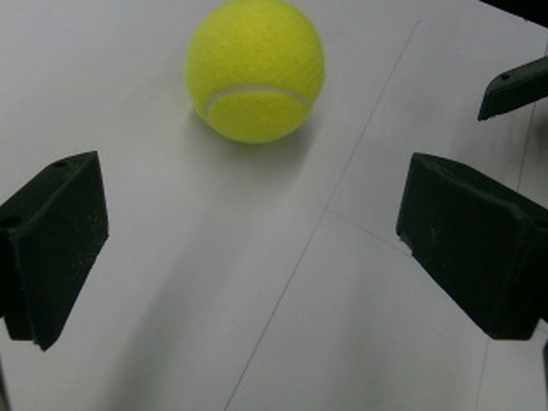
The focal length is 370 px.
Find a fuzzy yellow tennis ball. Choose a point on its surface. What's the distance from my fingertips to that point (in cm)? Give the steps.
Where the fingertips would meet: pixel (245, 189), depth ≈ 10.8 cm
Fuzzy yellow tennis ball: pixel (256, 62), depth ≈ 15.2 cm
Forward = object depth - fingertip depth = 15.2 - 10.8 = 4.4 cm
Right of the fingertips ≈ 0.6 cm
Down from the fingertips ≈ -5.4 cm
Distance = √(forward² + right² + down²) = √(4.4² + 0.6² + (-5.4)²) = 7.0 cm
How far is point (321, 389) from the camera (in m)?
0.15
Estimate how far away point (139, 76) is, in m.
0.21
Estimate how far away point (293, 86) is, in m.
0.16
